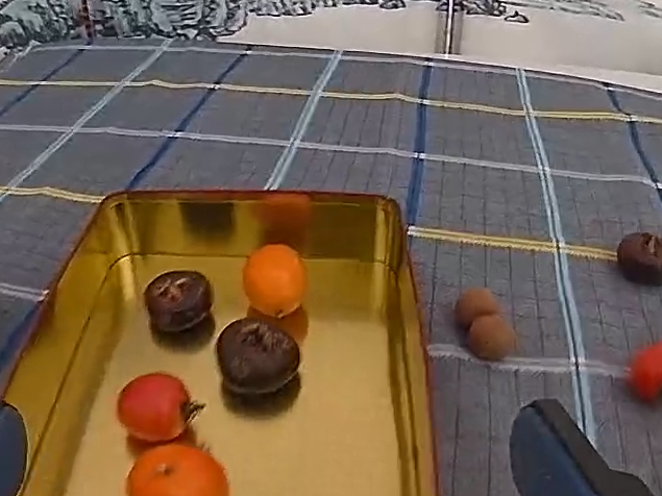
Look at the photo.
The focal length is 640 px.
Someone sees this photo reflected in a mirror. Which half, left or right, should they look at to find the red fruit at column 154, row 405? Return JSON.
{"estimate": "right"}
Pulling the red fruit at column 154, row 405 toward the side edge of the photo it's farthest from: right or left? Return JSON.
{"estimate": "right"}
